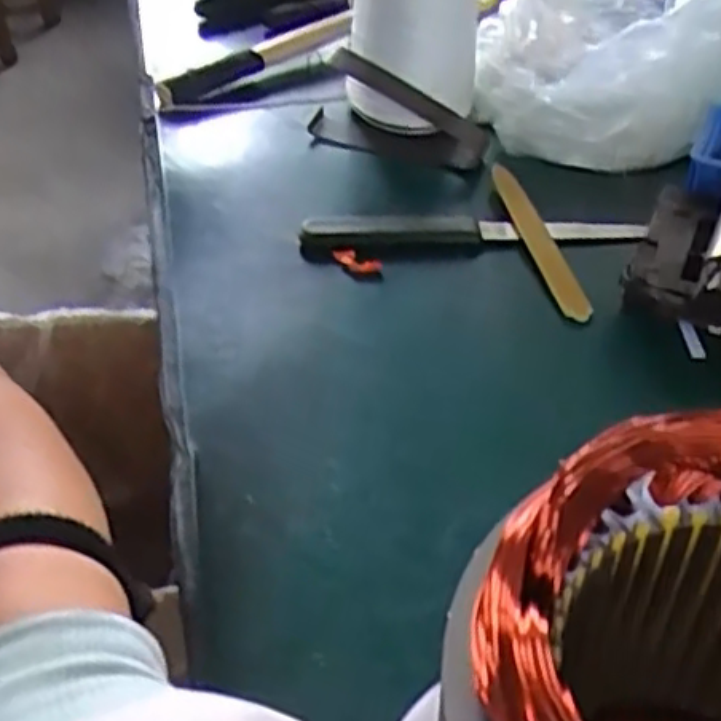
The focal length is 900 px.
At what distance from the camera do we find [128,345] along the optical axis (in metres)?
1.036

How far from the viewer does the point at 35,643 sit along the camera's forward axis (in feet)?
0.821

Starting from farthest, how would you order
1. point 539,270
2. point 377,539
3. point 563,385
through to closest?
point 539,270, point 563,385, point 377,539

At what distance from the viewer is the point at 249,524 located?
0.447 meters

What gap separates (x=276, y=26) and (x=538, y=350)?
0.464 m

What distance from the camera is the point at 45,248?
2.078 meters

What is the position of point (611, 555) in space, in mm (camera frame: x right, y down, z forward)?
(72, 56, 257)

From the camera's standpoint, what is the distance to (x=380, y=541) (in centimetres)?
43.7

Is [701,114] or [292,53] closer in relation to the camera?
[701,114]

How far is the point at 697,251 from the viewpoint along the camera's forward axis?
0.622 m

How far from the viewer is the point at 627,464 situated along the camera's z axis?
0.237 meters

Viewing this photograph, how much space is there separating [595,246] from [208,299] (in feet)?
0.891

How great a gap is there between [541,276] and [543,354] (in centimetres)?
7.8

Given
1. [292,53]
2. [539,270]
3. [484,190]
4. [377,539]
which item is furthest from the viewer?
[292,53]

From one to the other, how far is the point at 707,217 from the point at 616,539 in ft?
1.347

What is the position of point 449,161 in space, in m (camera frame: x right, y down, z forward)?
(0.070, -0.157, 0.710)

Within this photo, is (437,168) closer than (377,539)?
No

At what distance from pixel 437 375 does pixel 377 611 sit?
0.532ft

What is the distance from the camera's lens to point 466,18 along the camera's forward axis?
2.349 feet

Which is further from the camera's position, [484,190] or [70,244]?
[70,244]

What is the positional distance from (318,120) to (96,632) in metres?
0.564

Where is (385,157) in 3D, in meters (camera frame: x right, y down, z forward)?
(0.020, -0.166, 0.737)

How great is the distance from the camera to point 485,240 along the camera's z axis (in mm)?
627
